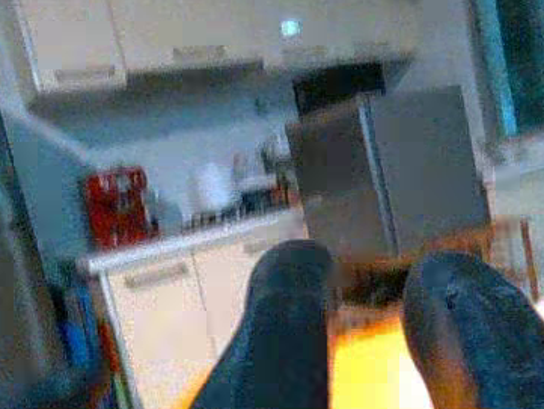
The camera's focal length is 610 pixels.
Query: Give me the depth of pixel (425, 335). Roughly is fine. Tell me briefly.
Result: Somewhere near 9 centimeters.
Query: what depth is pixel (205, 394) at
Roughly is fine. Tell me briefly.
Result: Around 7 centimeters.
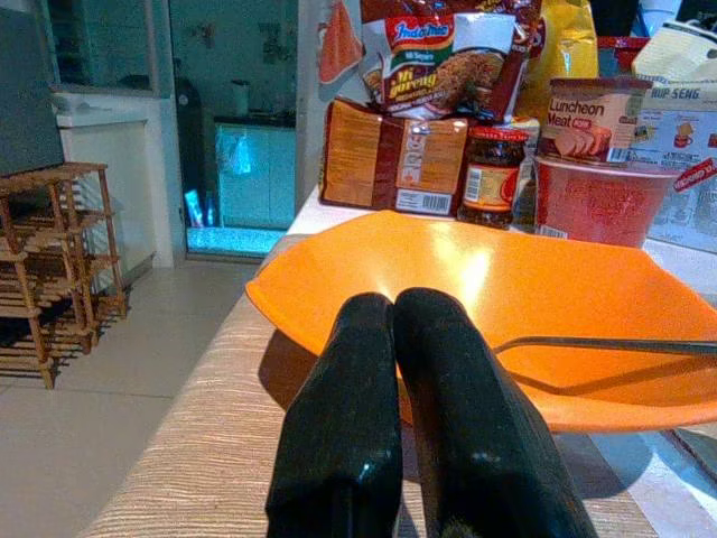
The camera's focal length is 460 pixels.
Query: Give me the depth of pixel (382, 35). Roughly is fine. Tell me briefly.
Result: Somewhere near 50 centimeters.
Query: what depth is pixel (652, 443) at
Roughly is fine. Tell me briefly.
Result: Around 19 centimeters.
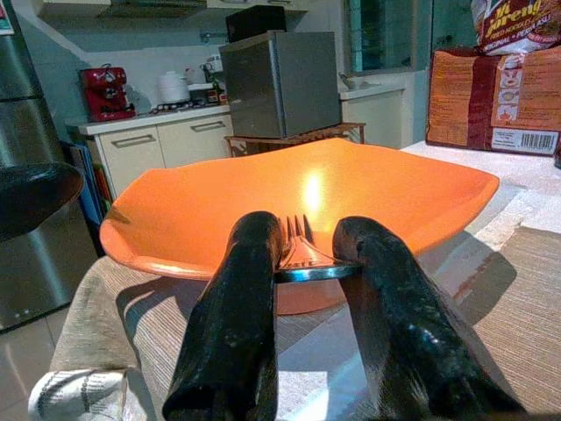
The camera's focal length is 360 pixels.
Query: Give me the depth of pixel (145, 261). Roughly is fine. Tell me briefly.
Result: Somewhere near 13 centimeters.
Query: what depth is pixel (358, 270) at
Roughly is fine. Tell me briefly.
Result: Around 8 centimeters.
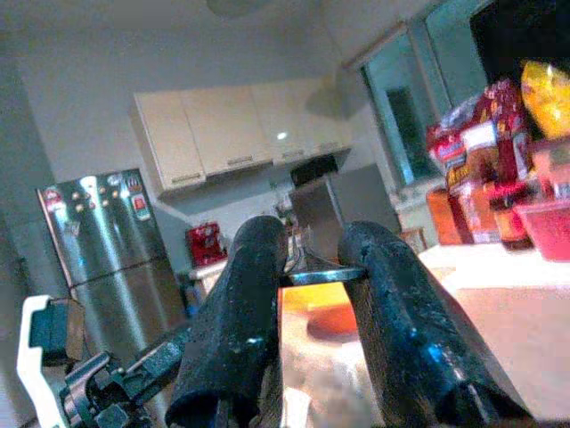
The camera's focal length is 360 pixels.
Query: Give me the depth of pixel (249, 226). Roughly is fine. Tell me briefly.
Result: Somewhere near 9 centimeters.
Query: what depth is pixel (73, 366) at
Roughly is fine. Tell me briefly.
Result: Around 25 centimeters.
